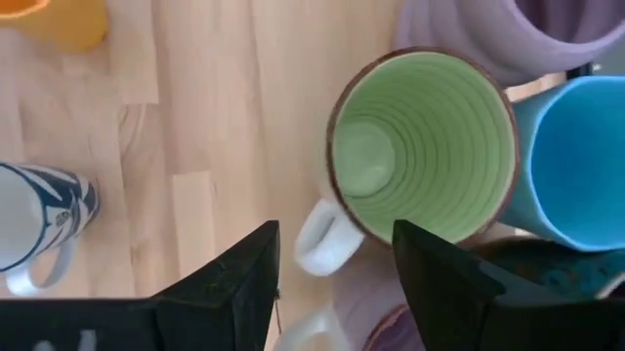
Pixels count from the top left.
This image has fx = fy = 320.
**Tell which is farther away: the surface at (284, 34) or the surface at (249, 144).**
surface at (249, 144)

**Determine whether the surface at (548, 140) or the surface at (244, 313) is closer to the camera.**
surface at (244, 313)

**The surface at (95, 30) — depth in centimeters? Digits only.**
31.7

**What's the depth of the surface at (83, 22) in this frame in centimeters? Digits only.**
29.4

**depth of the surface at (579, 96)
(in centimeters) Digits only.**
16.5

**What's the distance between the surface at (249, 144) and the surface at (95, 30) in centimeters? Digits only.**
18.9

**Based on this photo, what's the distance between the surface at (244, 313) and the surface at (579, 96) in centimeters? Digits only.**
19.7

